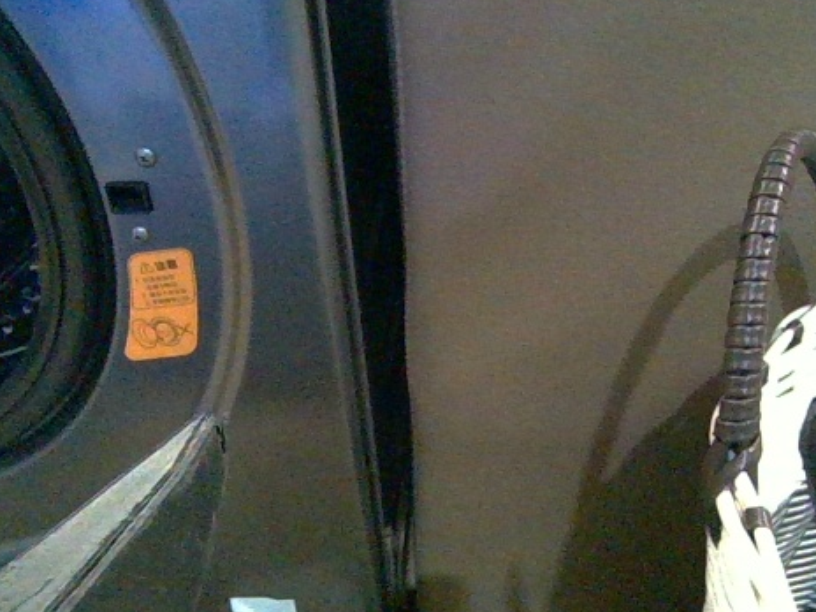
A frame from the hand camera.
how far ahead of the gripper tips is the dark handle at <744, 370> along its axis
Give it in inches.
About 3.2 in.
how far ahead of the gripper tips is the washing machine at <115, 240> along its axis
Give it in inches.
About 7.8 in.
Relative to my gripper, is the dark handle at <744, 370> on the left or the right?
That's right.
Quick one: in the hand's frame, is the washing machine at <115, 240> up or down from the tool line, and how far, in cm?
Move the gripper 7.6 cm down.
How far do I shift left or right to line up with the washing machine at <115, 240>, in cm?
About 15.3 cm to the left, I think.
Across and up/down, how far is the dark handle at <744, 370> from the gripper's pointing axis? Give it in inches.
It's 3.1 in to the right and 2.2 in down.
